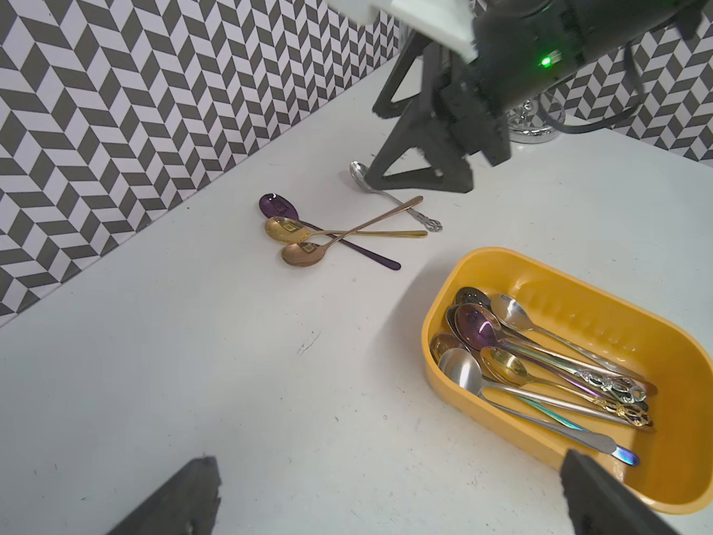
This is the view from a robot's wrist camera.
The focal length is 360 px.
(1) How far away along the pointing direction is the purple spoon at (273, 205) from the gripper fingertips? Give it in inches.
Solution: The purple spoon at (273, 205): 16.0 in.
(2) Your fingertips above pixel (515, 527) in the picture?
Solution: Yes.
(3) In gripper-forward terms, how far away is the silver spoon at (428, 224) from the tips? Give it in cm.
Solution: 39.5 cm.
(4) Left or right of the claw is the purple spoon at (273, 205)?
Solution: Confirmed: left.
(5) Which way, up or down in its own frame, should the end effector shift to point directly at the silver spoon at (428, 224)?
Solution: Move the gripper down.
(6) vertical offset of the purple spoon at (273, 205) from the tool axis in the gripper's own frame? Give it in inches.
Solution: Move the gripper 3.2 in down.
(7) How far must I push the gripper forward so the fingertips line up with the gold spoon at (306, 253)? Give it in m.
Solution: Still 0.337 m.
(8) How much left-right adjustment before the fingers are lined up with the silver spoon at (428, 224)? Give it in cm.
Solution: Should be 8.9 cm right.
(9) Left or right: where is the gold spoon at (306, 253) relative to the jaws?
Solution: I'd say left.
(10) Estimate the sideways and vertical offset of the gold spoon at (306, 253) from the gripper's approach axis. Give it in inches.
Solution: Shift 2.8 in left and 4.4 in down.
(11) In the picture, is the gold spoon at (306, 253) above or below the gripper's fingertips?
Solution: In the picture, the gold spoon at (306, 253) is above the gripper's fingertips.
